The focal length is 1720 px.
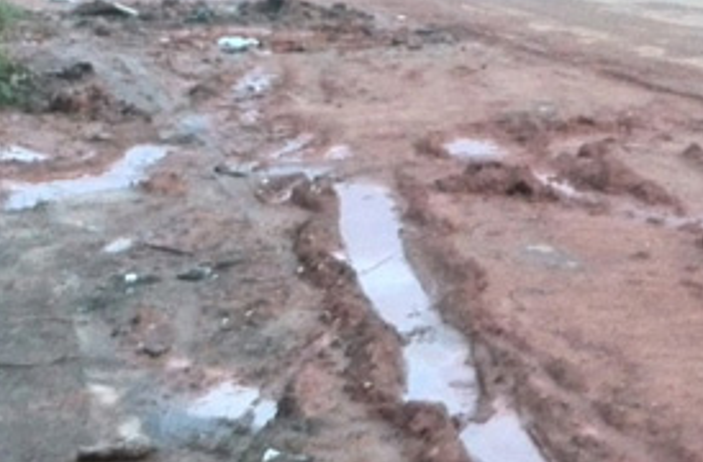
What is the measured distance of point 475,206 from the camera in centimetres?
941

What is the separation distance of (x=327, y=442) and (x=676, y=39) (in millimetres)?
11314

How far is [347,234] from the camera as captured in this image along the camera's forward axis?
29.3 feet

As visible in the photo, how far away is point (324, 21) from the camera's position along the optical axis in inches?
690

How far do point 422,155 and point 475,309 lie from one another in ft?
11.4

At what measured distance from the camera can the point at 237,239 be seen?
874 centimetres

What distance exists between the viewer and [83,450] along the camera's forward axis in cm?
575

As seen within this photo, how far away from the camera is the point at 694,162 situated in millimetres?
10416

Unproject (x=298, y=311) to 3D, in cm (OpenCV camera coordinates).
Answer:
(-23, 35, 749)

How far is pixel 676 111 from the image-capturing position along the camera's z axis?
12.2 m

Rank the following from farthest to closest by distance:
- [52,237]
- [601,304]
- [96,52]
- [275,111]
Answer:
1. [96,52]
2. [275,111]
3. [52,237]
4. [601,304]

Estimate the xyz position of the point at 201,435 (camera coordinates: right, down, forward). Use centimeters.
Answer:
(-53, 72, 603)

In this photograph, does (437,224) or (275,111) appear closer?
(437,224)

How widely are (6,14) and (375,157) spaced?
638 centimetres

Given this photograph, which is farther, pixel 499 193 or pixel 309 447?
pixel 499 193

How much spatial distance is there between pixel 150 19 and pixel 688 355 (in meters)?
11.9

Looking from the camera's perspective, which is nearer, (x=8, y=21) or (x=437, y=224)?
(x=437, y=224)

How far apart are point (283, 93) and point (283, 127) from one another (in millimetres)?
1416

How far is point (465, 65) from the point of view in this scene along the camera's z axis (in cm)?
1455

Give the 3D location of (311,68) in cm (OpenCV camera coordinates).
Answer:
(-34, -139, 1459)

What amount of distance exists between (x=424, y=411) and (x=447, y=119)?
19.9ft

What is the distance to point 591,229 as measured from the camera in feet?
29.0

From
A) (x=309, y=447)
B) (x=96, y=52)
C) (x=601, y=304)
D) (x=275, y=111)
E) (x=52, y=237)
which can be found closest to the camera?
(x=309, y=447)
